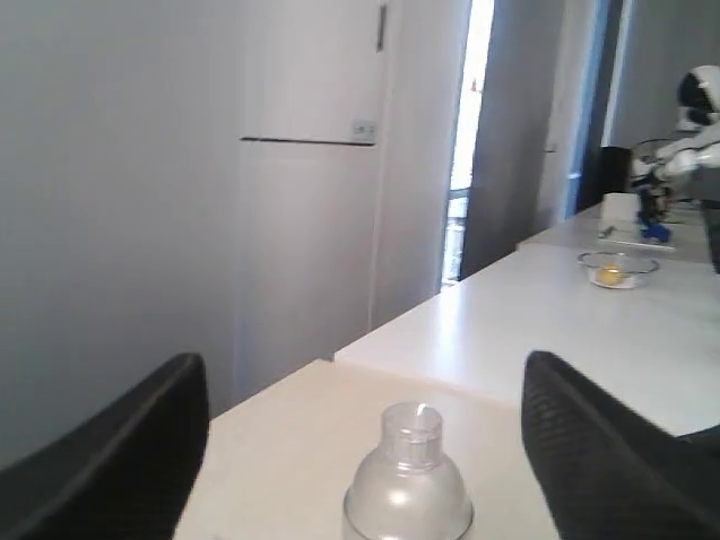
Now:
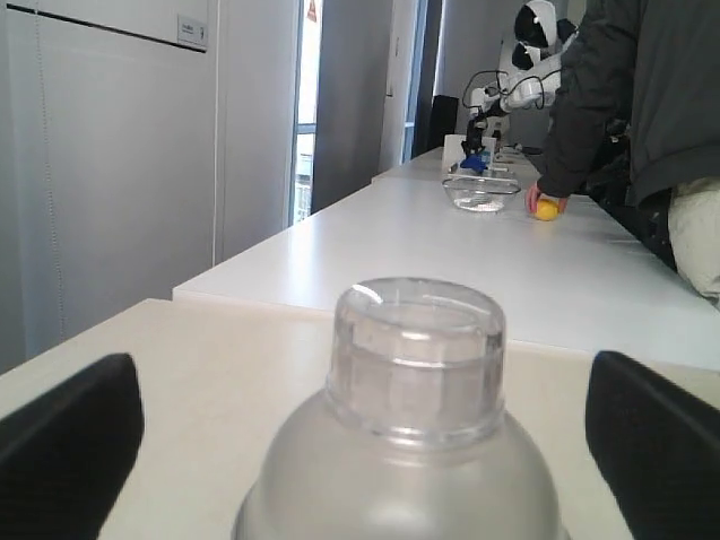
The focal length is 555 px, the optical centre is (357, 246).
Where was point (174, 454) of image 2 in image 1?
[331, 471]
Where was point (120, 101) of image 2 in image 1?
[307, 193]
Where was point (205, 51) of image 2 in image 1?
[373, 144]
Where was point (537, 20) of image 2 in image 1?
[702, 86]
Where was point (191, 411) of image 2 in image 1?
[343, 445]
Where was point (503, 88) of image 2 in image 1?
[660, 157]
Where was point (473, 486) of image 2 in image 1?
[424, 486]
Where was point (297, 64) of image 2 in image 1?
[453, 141]
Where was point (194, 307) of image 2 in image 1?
[351, 367]
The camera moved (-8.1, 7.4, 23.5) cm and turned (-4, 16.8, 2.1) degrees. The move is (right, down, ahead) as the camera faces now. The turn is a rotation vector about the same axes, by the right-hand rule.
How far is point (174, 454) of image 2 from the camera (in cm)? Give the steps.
Same point in image 1: (331, 471)
Lens distortion: small
With the camera's turn undone = (331, 471) rotated by (4, -16.8, -2.1) degrees = (172, 442)
Parallax in y = 442 - 454 = -12 px
Pixels from centre = 442 - 246 = 196 px
Depth = (focal length * move down - pixels from centre * move ahead) / parallax = (555 * 7.4 - 196 * 23.5) / (-12) = (4107 - 4606) / (-12) = -499 / (-12) = 41.6 cm
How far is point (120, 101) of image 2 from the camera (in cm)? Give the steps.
Same point in image 1: (307, 193)
Lens distortion: small
With the camera's turn undone = (307, 193) rotated by (4, -16.8, -2.1) degrees = (129, 153)
Parallax in y = 153 - 101 = 52 px
Pixels from centre = 153 - 246 = -93 px
Depth = (focal length * move down - pixels from centre * move ahead) / parallax = (555 * 7.4 - (-93) * 23.5) / 52 = (4107 - (-2185.5)) / 52 = 6292.5 / 52 = 121.0 cm
